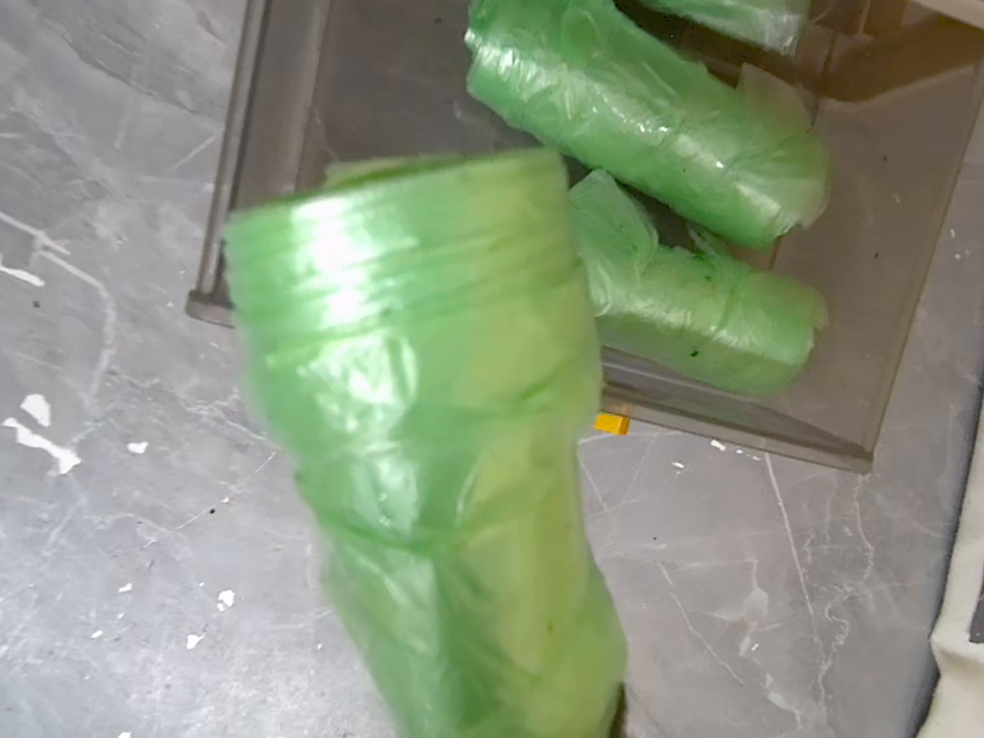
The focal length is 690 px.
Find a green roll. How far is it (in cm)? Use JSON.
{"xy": [573, 75], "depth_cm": 19.2}
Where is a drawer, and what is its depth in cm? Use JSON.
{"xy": [349, 83], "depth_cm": 22.7}
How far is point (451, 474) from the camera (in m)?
0.07
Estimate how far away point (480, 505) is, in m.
0.07
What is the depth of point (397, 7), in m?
0.23
